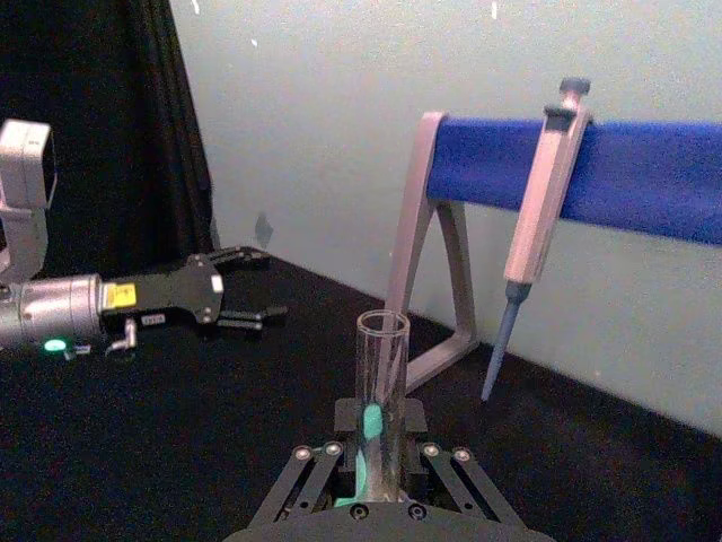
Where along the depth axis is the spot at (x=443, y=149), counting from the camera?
About 38.1 cm.
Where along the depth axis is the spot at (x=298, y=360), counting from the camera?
About 52.3 cm.
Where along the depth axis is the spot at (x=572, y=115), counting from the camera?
About 27.8 cm.
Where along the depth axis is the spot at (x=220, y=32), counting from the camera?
About 77.8 cm.
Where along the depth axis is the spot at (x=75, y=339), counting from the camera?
About 34.8 cm.
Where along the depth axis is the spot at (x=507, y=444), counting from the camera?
About 38.8 cm.
